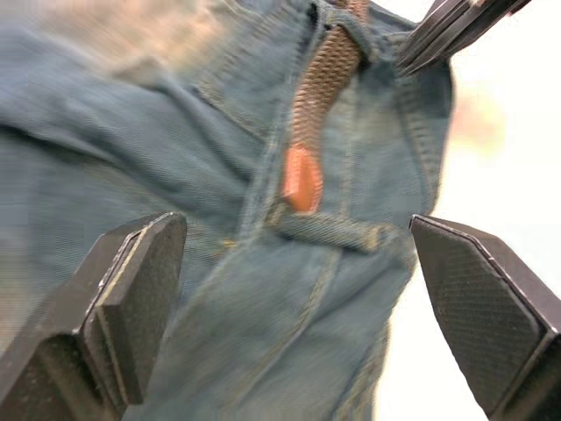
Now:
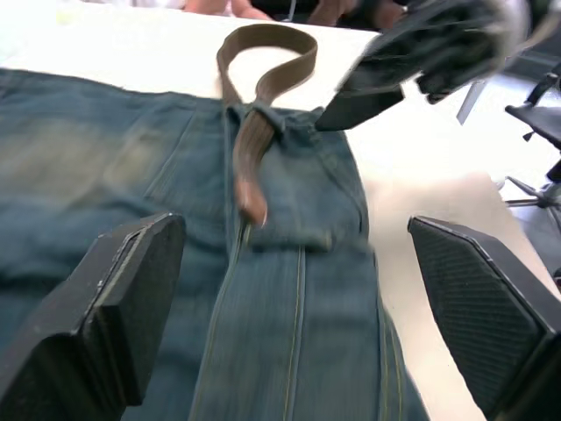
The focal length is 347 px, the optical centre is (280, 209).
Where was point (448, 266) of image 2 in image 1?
on the gripper
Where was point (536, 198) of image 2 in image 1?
out of view
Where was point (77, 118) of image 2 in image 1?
out of view
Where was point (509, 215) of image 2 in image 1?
out of view
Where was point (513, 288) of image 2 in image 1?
on the gripper
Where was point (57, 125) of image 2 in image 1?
out of view
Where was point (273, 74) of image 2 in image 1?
out of view
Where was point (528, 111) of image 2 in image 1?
out of view
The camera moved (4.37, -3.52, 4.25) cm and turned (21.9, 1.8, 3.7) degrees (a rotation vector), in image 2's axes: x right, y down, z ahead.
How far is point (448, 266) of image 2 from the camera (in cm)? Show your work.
Match in image 1: it moves with the camera, so can't triangulate
Depth by eye ≈ 8.0 cm
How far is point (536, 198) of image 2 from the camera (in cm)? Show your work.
Match in image 1: out of view, so can't triangulate
Depth by eye ≈ 125.2 cm
